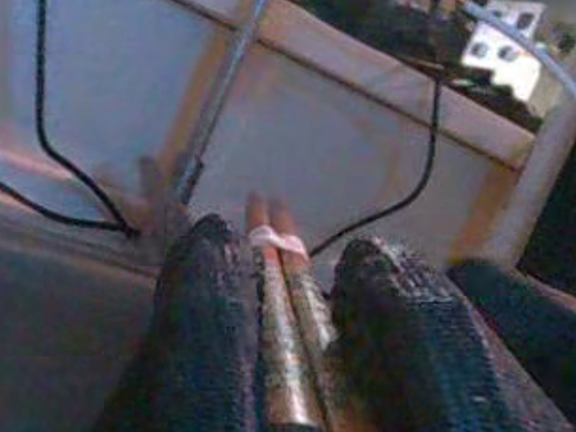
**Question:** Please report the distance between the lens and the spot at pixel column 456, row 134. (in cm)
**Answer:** 75.0 centimeters

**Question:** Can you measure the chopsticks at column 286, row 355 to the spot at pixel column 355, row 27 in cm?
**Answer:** 63.7 centimeters

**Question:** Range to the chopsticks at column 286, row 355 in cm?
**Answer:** 8.1 centimeters

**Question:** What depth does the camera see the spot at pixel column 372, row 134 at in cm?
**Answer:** 71.2 centimeters

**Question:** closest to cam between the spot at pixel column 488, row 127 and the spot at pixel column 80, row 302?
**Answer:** the spot at pixel column 80, row 302

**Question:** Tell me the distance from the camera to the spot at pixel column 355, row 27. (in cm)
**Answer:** 68.7 centimeters

